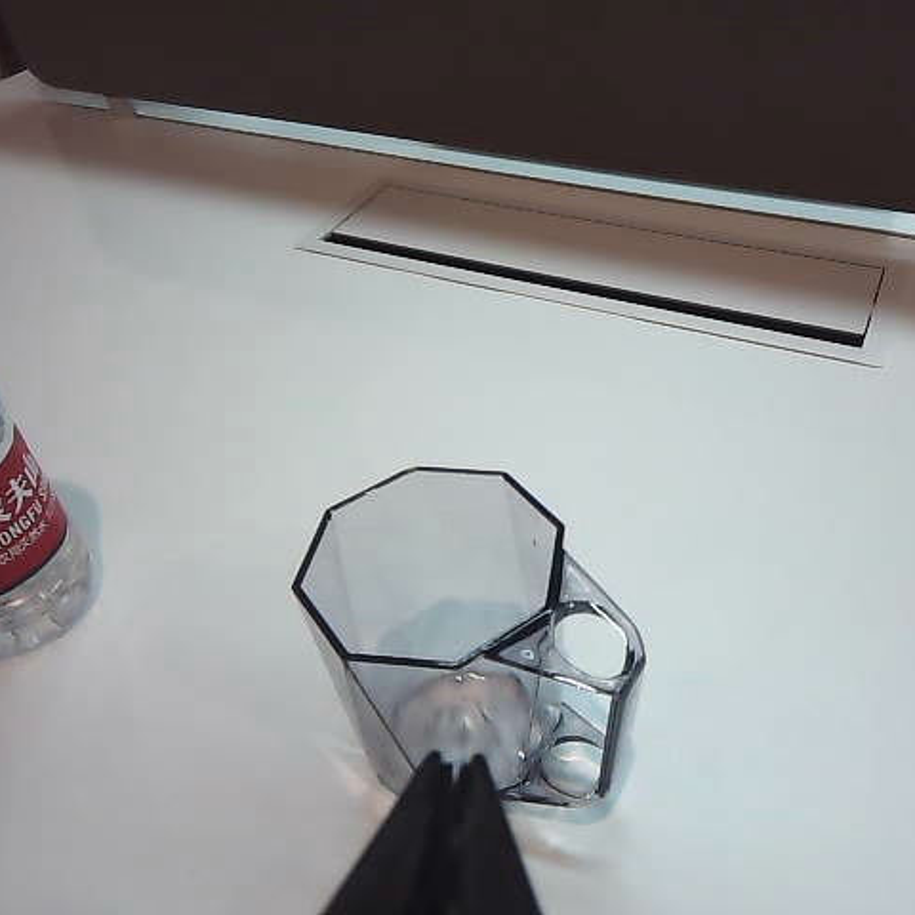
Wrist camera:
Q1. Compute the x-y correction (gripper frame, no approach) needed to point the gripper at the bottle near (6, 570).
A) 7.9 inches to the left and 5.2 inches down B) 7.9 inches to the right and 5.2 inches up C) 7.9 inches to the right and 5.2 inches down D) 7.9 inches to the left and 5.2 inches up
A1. A

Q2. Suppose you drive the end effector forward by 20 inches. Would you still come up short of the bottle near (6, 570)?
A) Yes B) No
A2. B

